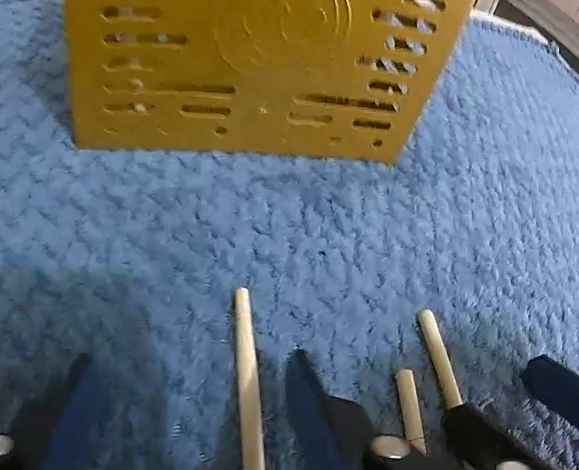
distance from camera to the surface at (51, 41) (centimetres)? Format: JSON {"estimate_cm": 21.1}
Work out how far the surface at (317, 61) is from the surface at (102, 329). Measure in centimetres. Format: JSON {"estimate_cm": 12.4}
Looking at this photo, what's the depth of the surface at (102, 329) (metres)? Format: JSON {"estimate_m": 0.128}
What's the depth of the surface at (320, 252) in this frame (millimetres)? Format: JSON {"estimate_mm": 172}
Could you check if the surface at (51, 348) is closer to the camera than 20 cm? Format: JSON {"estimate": true}
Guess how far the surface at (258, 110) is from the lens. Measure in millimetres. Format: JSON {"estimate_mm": 175}
